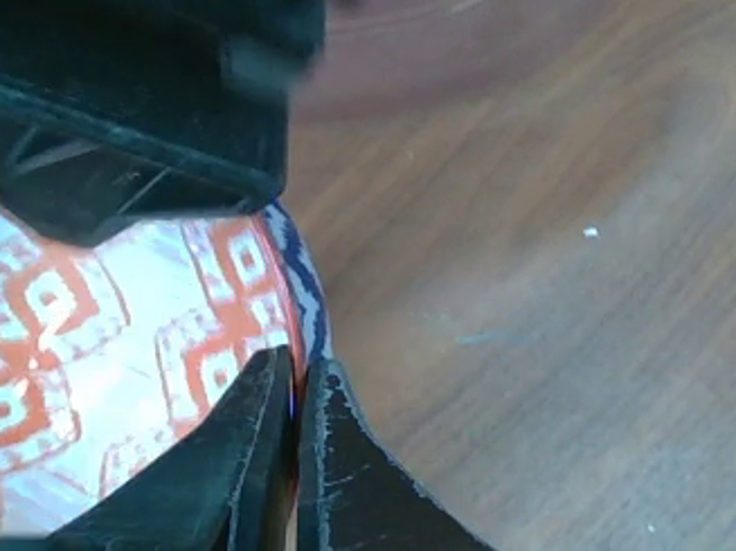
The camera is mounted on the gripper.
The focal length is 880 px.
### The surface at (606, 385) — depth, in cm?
33.1 centimetres

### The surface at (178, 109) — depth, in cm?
10.6 centimetres

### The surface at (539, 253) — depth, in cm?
34.4 centimetres

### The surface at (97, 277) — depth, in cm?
20.5 centimetres

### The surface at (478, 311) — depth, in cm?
34.0 centimetres

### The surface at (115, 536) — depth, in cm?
7.7 centimetres

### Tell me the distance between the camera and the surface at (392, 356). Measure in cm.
33.9 centimetres

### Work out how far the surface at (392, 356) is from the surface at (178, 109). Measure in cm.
24.0 centimetres

